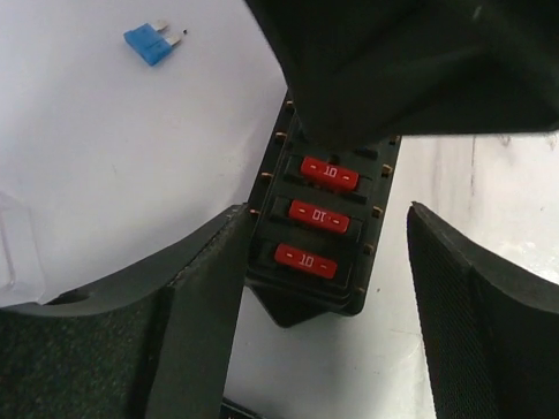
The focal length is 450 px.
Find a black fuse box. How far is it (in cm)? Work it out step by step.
Location: (317, 199)
Endpoints: (248, 203), (379, 233)
Apparent size = √((379 − 248)² + (233 − 203)²) = 134 px
True size ≈ 4.8 cm
Distance = focal length × true size ÷ apparent size = 450 × 4.8 ÷ 134 = 16.1 cm
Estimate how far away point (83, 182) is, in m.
0.173
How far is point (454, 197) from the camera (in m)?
0.192
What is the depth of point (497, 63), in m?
0.085
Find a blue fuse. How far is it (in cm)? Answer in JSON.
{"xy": [148, 39], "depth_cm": 19.7}
